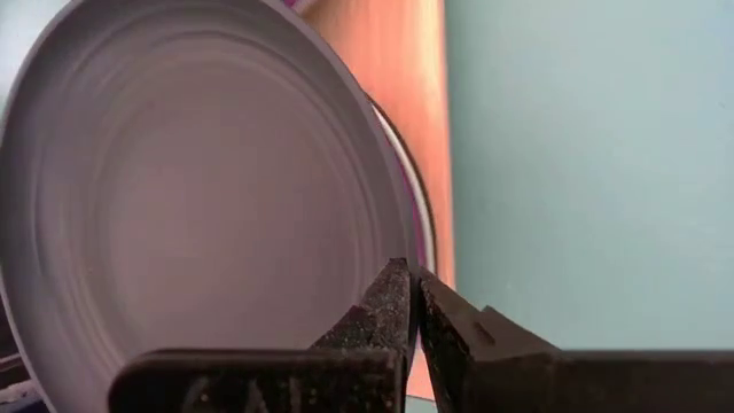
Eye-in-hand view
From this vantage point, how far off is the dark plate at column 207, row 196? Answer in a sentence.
From the viewpoint of this photo, the dark plate at column 207, row 196 is 5.7 inches away.
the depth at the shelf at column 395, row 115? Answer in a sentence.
From the viewpoint of this photo, the shelf at column 395, row 115 is 7.5 inches away.
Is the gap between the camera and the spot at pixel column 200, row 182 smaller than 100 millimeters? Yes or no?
No.
